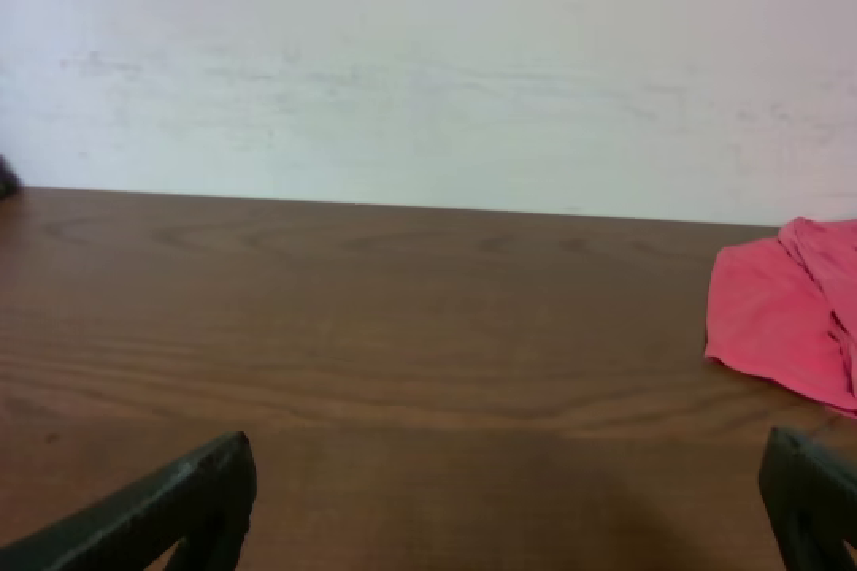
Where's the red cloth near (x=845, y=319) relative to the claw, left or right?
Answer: right
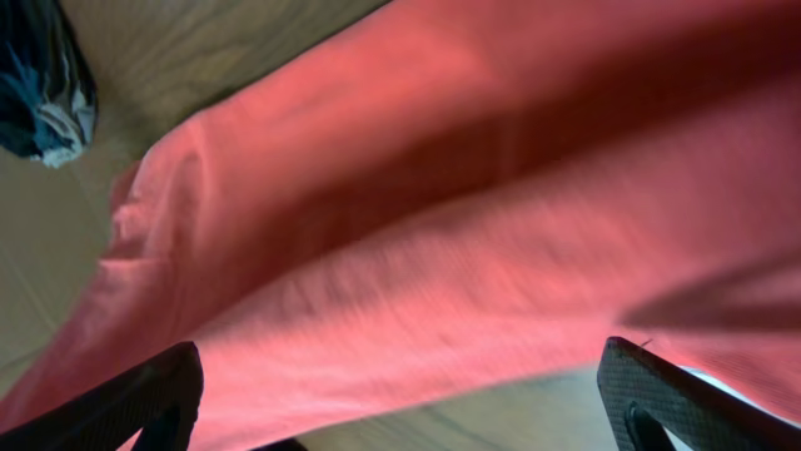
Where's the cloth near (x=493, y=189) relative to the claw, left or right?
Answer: right
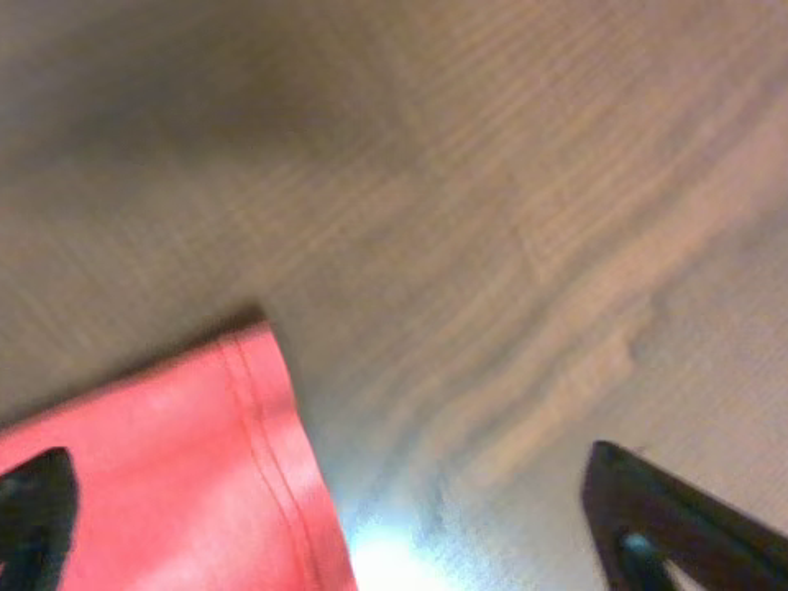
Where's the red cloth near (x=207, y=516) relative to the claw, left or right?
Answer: left
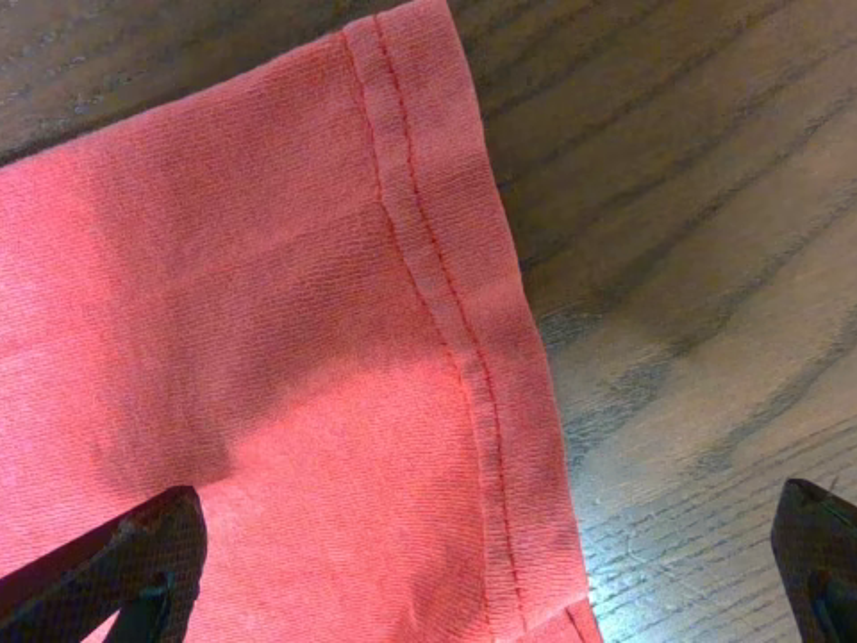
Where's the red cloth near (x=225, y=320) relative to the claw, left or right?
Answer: left
